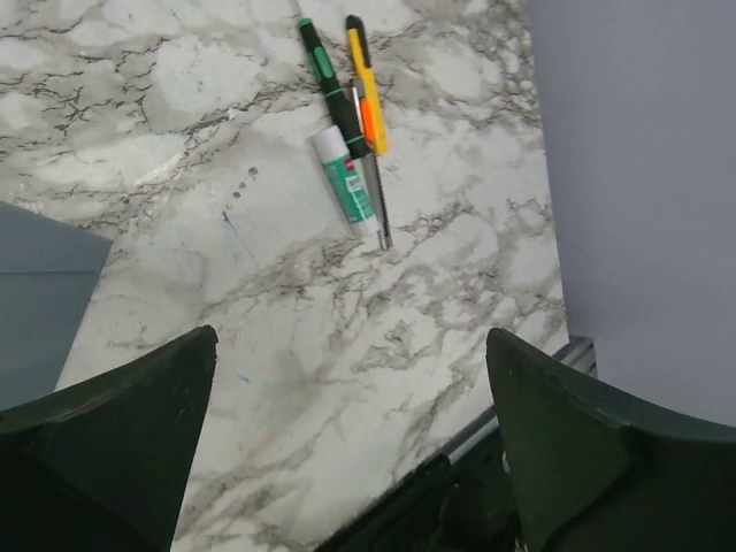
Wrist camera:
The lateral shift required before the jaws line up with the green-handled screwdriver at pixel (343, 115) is 1.3 centimeters left.
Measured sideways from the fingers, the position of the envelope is 15.3 centimeters left.
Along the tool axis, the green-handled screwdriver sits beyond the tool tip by 21.5 centimeters.
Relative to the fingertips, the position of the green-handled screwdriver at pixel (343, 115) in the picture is higher.
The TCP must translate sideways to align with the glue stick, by 1.1 centimeters left.
